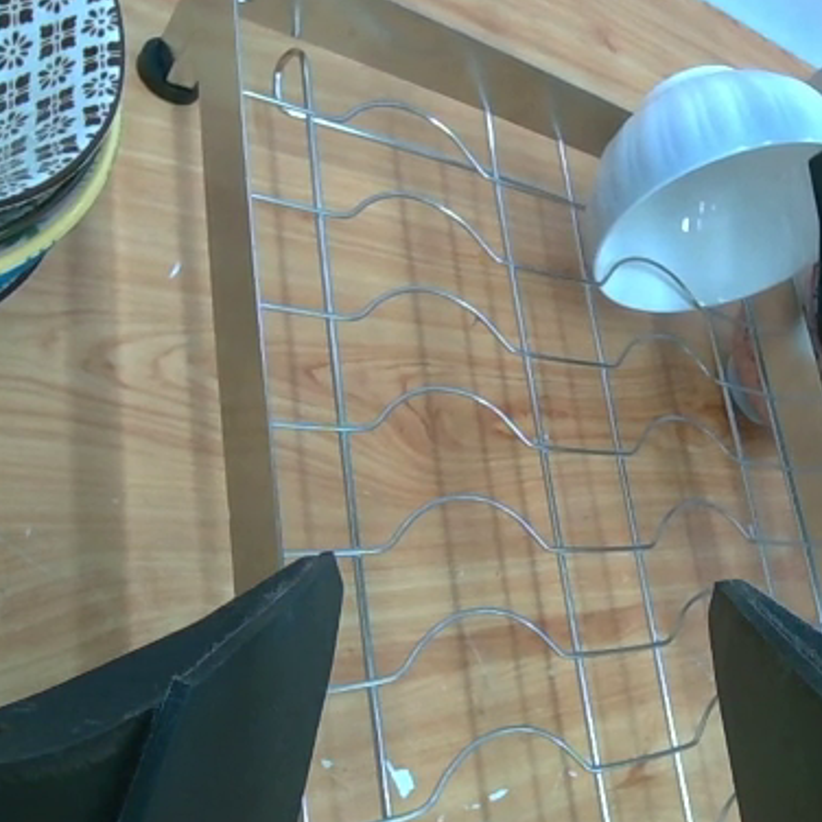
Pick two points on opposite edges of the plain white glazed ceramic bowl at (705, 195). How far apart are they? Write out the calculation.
Physical size ≈ 11.5 cm
Edge pixels: (633, 307), (802, 81)
Size in pixels = √((802 − 633)² + (307 − 81)²) = 282 px
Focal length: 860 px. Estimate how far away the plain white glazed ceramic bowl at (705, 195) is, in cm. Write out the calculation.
Depth = focal length × physical size ÷ size in pixels = 860 × 11.5 ÷ 282 = 35.1 cm
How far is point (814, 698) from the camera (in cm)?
9.5
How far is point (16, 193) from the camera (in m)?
0.151
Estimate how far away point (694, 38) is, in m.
0.601
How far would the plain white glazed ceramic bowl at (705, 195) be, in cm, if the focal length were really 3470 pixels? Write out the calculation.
Depth = focal length × physical size ÷ size in pixels = 3470 × 11.5 ÷ 282 = 141.5 cm
